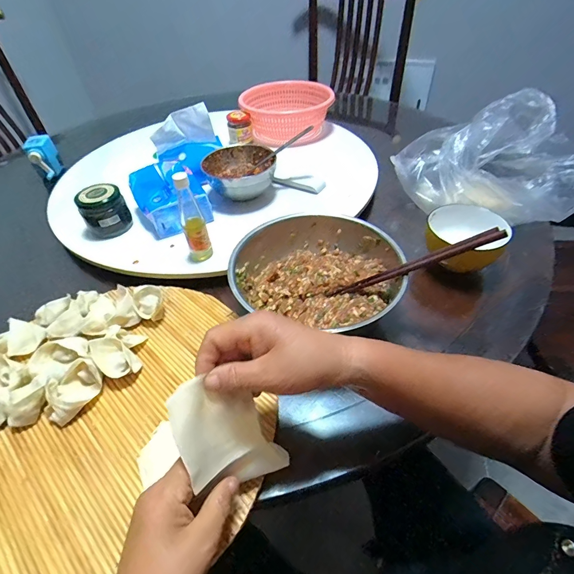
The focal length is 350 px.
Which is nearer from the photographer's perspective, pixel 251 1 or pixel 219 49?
pixel 251 1

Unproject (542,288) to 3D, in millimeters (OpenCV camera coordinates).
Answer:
(379, 2, 520)

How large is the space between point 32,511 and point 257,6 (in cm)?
186.9

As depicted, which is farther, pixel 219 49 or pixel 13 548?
pixel 219 49

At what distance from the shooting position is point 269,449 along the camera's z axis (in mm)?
319

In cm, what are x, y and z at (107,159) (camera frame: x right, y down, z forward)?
(-38.7, -27.3, 75.3)

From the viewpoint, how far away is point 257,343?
0.274 metres

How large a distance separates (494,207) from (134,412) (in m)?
0.607

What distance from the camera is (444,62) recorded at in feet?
3.957

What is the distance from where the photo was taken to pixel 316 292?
1.601 ft

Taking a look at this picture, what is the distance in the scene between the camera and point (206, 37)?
67.83 inches

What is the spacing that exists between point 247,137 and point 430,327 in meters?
0.603

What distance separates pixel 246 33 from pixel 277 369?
1.862 m

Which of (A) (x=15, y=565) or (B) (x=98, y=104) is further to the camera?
(B) (x=98, y=104)

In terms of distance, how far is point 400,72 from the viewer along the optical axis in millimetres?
1344

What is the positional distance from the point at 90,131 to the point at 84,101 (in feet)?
0.872

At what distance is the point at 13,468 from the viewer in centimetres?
35.7

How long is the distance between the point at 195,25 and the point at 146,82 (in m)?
0.417

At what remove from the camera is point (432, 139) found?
64.6 centimetres

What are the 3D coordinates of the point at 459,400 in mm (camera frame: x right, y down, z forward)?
(147, 97, 299)

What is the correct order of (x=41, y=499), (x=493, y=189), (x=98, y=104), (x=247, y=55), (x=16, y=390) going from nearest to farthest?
1. (x=41, y=499)
2. (x=16, y=390)
3. (x=493, y=189)
4. (x=247, y=55)
5. (x=98, y=104)

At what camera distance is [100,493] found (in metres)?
0.338

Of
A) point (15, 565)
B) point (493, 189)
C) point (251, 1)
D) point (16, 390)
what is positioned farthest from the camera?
point (251, 1)
